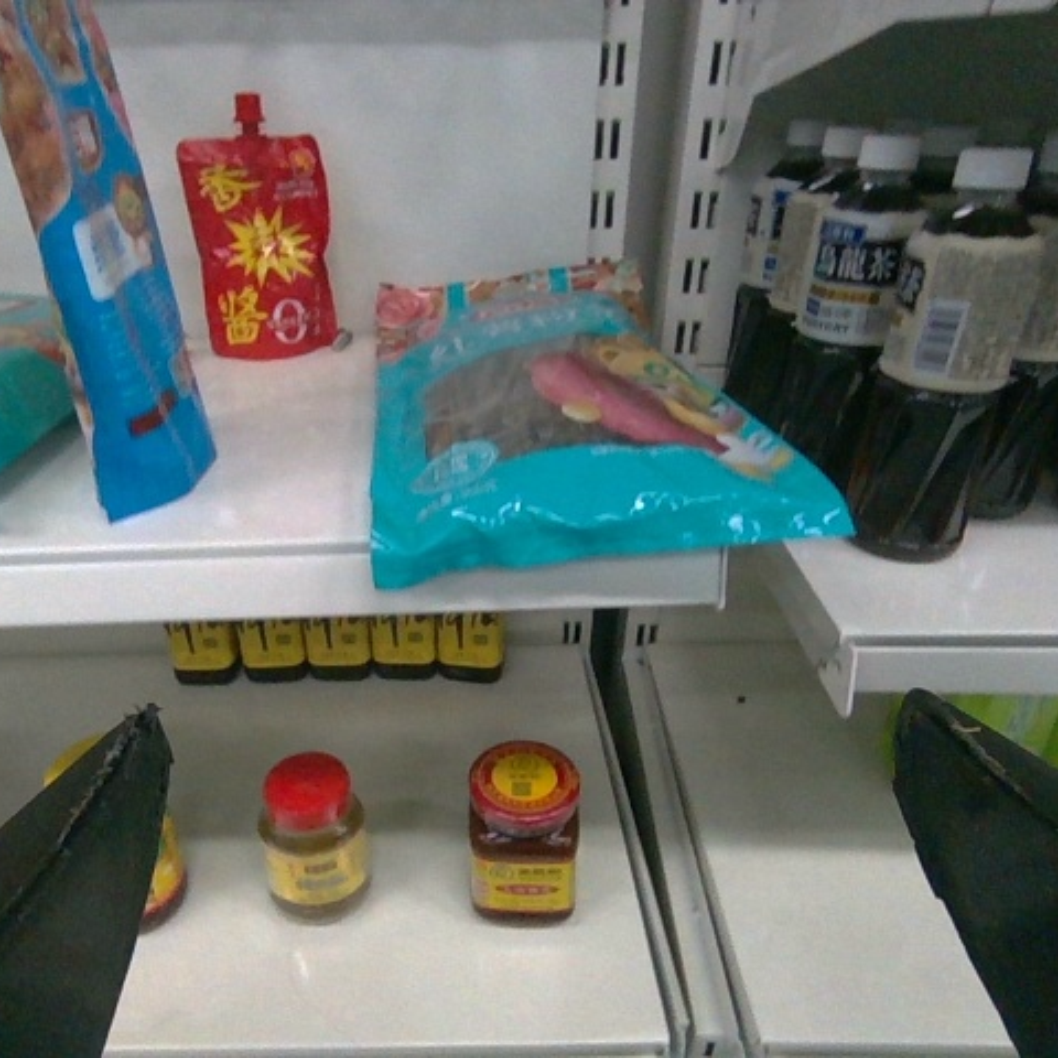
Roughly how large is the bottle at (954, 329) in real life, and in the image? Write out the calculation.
Physical size ≈ 20.7 cm
Edges: (899, 557), (999, 148)
Size in pixels = √((999 - 899)² + (557 - 148)²) = 421 px
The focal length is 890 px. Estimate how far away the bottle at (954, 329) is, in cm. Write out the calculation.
Depth = focal length · physical size / size in pixels = 890 · 20.7 / 421 = 43.8 cm
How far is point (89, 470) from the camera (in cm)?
48.2
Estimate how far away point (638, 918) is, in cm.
59.3
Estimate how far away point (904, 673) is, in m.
0.436
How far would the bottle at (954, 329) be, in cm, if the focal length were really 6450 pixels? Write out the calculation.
Depth = focal length · physical size / size in pixels = 6450 · 20.7 / 421 = 317.1 cm
